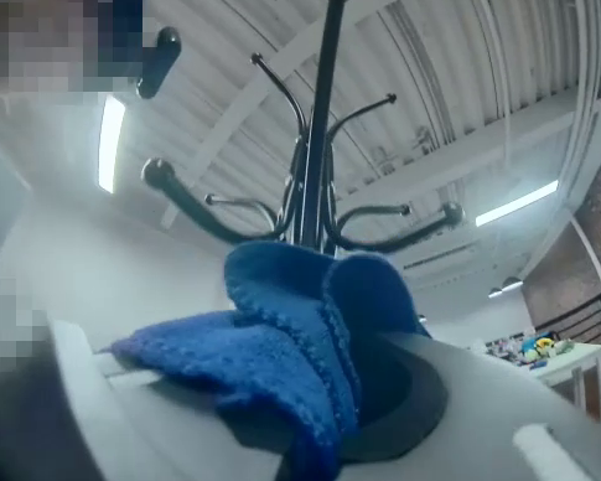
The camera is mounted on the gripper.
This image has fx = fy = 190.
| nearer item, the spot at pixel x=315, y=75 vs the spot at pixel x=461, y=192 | spot at pixel x=315, y=75 |
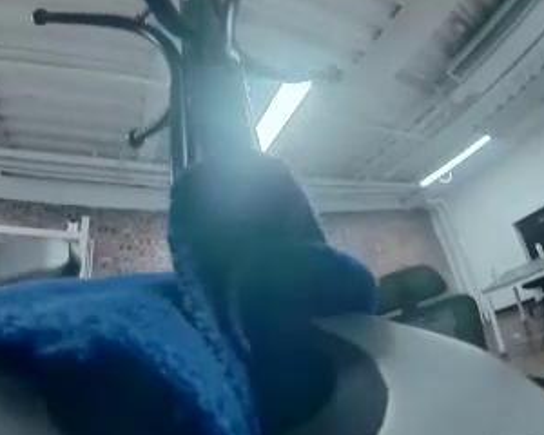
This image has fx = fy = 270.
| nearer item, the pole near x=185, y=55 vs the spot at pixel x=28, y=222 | pole near x=185, y=55 |
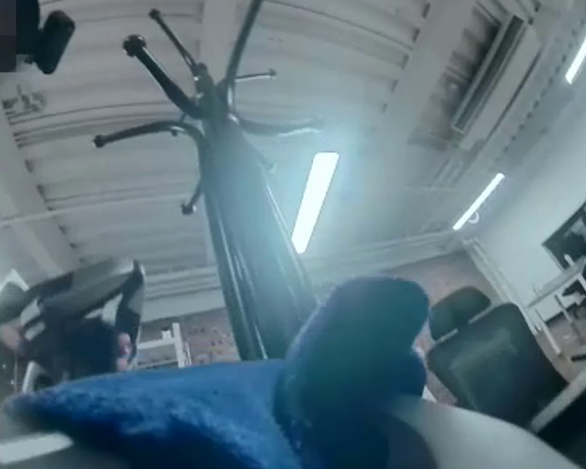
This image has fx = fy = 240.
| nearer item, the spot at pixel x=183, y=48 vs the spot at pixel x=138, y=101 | spot at pixel x=183, y=48 |
